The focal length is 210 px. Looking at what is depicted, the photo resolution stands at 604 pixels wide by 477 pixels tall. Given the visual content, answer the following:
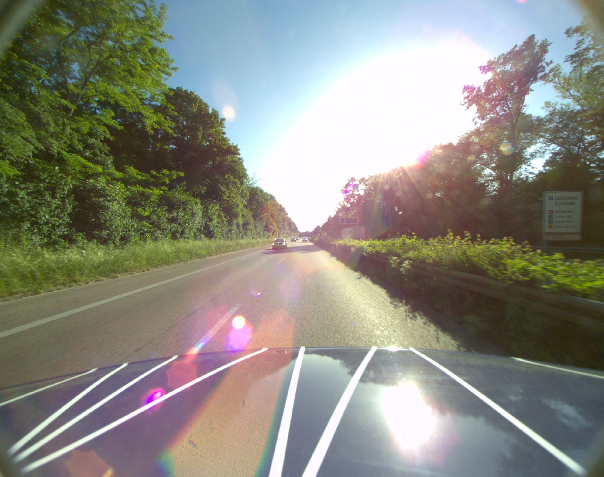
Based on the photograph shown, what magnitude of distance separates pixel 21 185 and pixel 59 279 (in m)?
7.18

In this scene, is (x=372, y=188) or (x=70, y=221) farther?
(x=372, y=188)

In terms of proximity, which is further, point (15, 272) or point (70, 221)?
point (70, 221)

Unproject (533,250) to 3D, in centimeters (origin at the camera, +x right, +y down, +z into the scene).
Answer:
(1769, 78, 1633)

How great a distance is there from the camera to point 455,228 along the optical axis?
2660 centimetres

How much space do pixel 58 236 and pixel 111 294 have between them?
25.1ft

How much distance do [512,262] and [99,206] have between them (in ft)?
60.8

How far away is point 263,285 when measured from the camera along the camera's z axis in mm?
7379

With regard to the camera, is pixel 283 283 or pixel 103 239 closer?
pixel 283 283

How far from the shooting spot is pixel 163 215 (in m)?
18.8

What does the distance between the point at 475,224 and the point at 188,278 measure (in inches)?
1171

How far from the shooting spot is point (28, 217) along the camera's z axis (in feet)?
31.7

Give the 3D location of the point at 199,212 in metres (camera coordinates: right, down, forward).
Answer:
(-12.42, -3.35, 25.50)

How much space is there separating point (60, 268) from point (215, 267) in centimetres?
611

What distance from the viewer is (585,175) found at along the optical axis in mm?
16211

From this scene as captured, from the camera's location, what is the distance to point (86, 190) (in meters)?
12.5

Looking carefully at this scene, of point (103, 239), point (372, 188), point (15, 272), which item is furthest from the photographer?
point (372, 188)

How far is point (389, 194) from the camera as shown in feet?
184

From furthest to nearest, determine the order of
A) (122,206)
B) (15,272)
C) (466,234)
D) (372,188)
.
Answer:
(372,188)
(466,234)
(122,206)
(15,272)

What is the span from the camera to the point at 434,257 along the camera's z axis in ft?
17.9

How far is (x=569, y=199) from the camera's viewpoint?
15028 millimetres

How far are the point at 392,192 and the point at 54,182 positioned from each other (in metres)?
64.6

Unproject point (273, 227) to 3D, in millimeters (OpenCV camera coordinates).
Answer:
(-9549, -4291, 68225)
